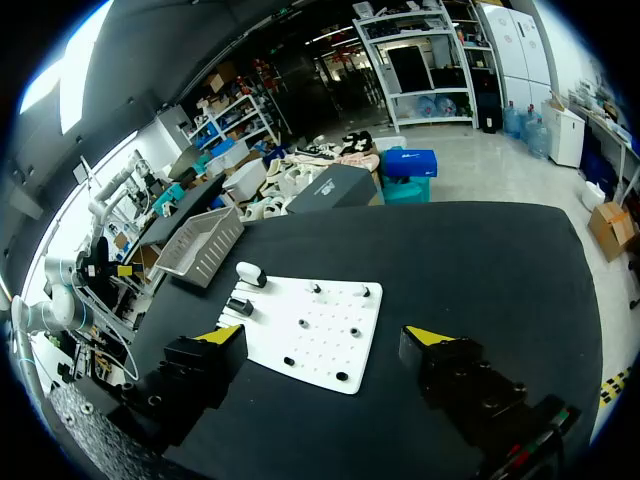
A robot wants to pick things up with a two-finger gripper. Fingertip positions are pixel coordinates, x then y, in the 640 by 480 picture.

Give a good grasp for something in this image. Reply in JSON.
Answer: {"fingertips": [[246, 288], [261, 265]]}

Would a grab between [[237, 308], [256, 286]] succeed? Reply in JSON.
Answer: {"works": false, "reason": "finger_hits_object"}

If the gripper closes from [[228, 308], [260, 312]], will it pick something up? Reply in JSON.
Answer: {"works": true}

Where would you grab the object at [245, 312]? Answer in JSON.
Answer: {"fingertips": [[229, 310], [260, 307]]}

